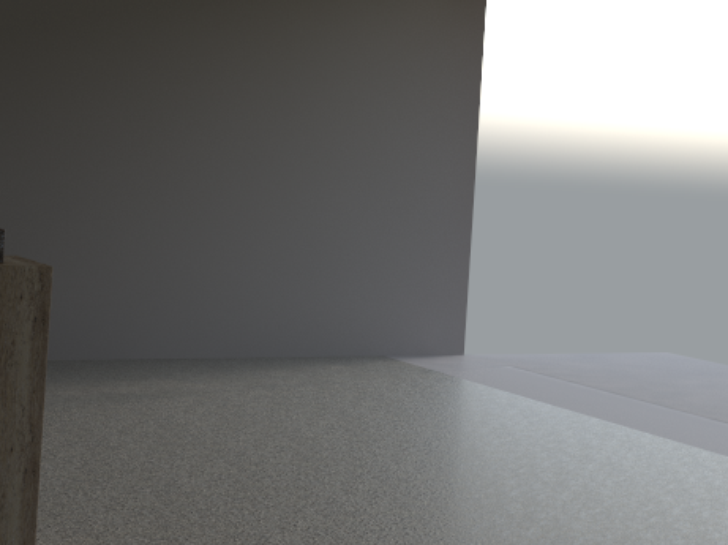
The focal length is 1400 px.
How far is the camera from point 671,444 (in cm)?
525

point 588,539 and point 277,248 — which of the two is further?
point 277,248

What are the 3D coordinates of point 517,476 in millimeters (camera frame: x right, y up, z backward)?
(498, -661, -4559)

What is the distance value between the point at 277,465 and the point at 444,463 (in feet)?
1.84

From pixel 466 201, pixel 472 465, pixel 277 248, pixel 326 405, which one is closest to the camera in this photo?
pixel 472 465

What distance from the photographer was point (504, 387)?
6.55 meters

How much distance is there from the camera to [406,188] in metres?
7.49

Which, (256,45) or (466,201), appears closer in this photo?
(256,45)

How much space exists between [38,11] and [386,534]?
147 inches

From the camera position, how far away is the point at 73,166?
6.71m

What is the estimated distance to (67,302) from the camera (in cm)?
676

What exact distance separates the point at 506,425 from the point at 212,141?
7.65 ft

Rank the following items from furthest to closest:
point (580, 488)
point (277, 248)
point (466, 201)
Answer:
1. point (466, 201)
2. point (277, 248)
3. point (580, 488)

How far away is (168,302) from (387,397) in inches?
55.8

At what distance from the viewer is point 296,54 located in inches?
281

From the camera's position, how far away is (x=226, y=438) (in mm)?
5004

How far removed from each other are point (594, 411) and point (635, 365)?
68.8 inches

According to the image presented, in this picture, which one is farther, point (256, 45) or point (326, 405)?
point (256, 45)

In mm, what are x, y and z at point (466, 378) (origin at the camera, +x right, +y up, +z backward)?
(499, -512, -6807)

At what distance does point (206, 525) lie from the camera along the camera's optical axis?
3.78 m

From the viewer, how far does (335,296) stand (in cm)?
736

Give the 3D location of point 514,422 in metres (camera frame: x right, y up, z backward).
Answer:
(0.60, -0.60, -5.59)

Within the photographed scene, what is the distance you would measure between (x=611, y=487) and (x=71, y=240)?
3245 mm
